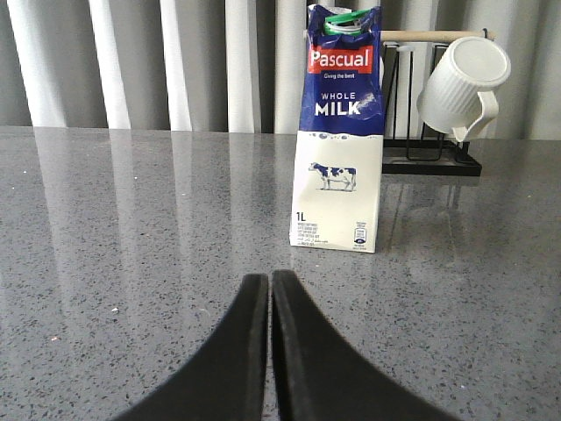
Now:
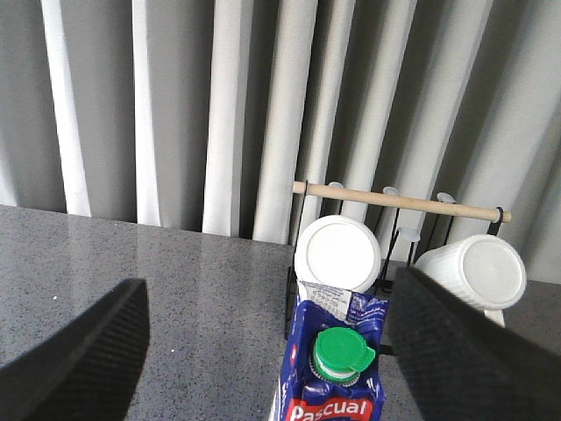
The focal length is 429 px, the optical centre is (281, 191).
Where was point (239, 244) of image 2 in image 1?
[262, 135]
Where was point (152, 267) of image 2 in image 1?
[189, 147]
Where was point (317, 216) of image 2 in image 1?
hidden
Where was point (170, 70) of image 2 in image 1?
out of view
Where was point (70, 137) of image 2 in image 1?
[109, 51]
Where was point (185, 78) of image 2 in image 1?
out of view
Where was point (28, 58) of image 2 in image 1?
out of view
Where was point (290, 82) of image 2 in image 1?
out of view
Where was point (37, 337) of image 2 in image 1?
[98, 178]
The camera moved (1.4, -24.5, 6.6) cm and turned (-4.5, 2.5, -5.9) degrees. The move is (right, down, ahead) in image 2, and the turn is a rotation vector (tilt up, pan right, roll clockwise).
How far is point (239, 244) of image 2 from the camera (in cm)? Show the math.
In image 1: (262, 135)
Lens distortion: small
With the camera's turn undone = (262, 135) rotated by (4.5, -2.5, 5.9) degrees = (251, 97)
Parallax in y = 97 - 244 = -147 px
Pixels from centre = 97 - 191 = -94 px
Depth = (focal length · move down - pixels from centre · move ahead) / parallax = (429 · (-24.5) - (-94) · 6.6) / (-147) = (-10510.5 - (-620.4)) / (-147) = -9890.1 / (-147) = 67.3 cm
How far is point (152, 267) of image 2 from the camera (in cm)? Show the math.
In image 1: (189, 147)
Lens distortion: small
With the camera's turn undone = (189, 147) rotated by (4.5, -2.5, 5.9) degrees = (175, 102)
Parallax in y = 102 - 267 = -165 px
Pixels from centre = 102 - 191 = -89 px
Depth = (focal length · move down - pixels from centre · move ahead) / parallax = (429 · (-24.5) - (-89) · 6.6) / (-165) = (-10510.5 - (-587.4)) / (-165) = -9923.1 / (-165) = 60.1 cm
